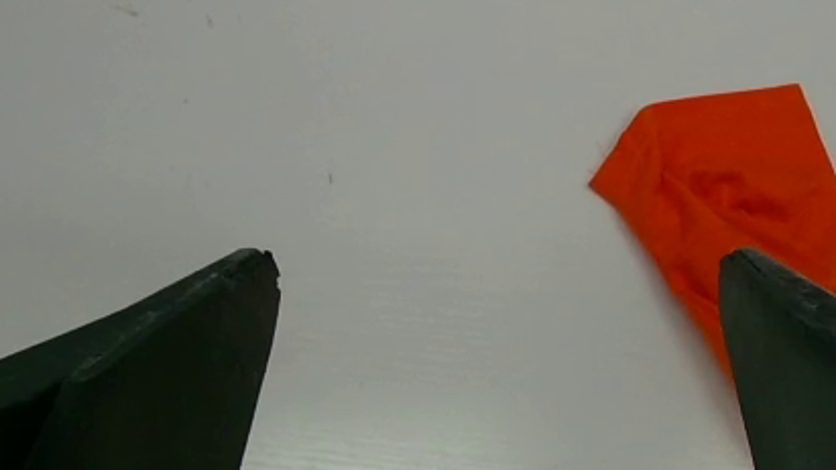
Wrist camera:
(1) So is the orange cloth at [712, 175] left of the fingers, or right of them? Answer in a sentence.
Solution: Relative to my fingers, the orange cloth at [712, 175] is on my right.
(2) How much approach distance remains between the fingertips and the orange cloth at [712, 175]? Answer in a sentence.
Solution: Along the gripper's pointing direction, the orange cloth at [712, 175] lies ahead of the fingertips by 20.0cm.
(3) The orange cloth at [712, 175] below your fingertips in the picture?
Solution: No.
